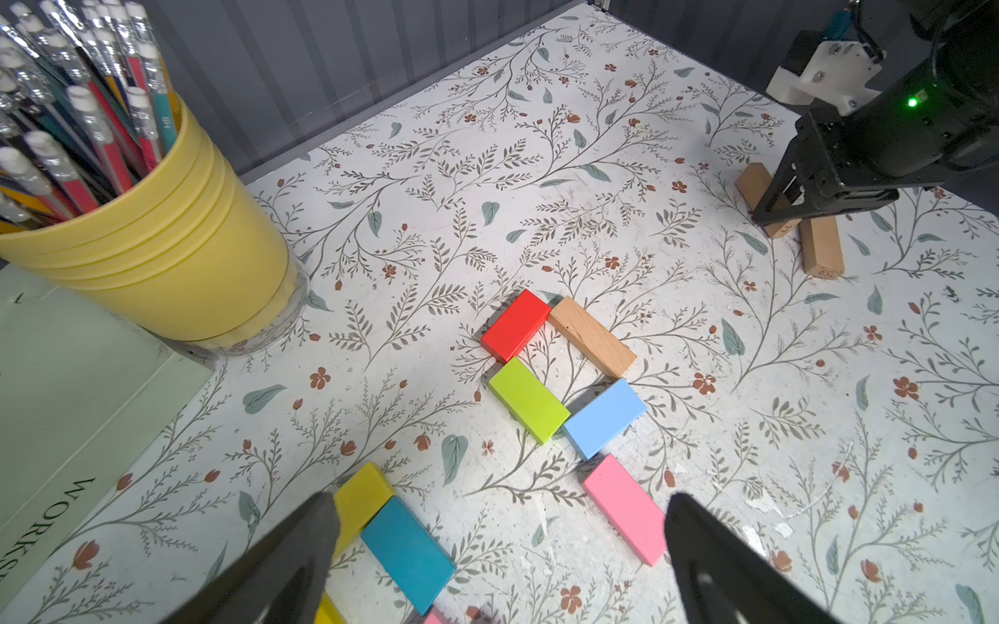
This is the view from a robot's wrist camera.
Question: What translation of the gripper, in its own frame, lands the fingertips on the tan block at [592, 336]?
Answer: 7.8 centimetres right, 6.1 centimetres down, 18.8 centimetres forward.

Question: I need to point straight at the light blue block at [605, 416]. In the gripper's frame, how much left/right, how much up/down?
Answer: 7.9 centimetres right, 9.6 centimetres down.

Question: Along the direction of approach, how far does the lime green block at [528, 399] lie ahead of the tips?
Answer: About 14.7 centimetres.

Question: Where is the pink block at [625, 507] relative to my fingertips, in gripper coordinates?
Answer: 8.5 centimetres right, 12.9 centimetres down, 9.1 centimetres forward.

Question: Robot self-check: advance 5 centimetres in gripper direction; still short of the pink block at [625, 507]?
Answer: Yes.

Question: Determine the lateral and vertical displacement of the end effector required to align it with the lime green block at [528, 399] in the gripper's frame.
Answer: 2.3 centimetres right, 8.9 centimetres down.

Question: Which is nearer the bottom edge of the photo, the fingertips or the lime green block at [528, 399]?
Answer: The fingertips.

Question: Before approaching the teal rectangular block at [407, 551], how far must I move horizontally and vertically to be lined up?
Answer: 5.8 centimetres left, 14.2 centimetres down.

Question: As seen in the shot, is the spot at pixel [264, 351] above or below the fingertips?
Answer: Above.

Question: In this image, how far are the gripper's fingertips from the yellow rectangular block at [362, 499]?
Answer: About 18.3 centimetres.

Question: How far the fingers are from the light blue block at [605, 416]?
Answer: About 18.5 centimetres.

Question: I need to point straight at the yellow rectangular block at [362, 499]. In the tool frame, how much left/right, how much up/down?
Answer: 9.2 centimetres left, 12.6 centimetres down.

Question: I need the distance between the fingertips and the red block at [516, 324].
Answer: About 20.3 centimetres.

